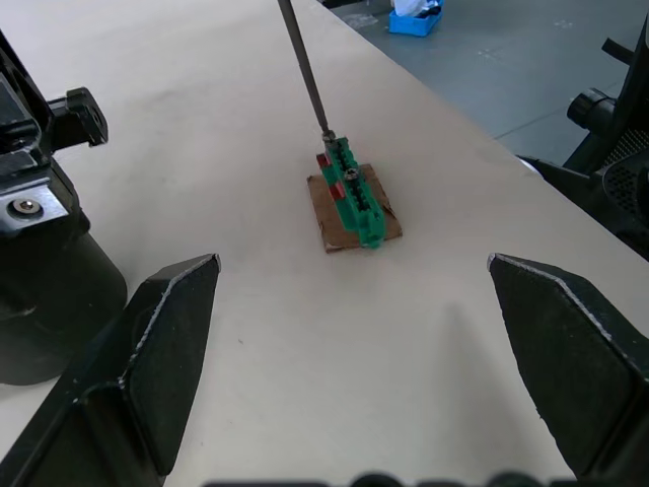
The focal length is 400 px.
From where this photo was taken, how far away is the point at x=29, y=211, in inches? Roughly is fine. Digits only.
3
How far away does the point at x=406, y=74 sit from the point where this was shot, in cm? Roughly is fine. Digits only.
21
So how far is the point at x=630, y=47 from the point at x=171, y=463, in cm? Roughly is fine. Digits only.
64
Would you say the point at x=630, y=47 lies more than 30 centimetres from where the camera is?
Yes.
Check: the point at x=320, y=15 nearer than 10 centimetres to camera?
No.
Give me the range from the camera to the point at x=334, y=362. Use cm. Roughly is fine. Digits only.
11
